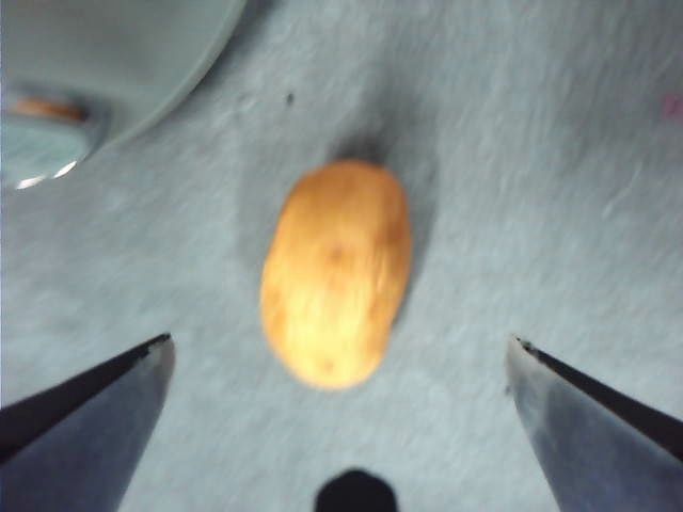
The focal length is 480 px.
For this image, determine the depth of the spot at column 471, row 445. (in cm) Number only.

23.2

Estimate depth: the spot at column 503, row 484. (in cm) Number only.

23.1

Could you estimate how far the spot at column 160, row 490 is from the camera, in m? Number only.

0.274

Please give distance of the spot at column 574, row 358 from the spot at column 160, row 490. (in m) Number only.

0.233

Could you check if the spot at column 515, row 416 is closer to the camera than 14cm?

Nope.

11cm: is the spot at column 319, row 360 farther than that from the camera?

Yep.

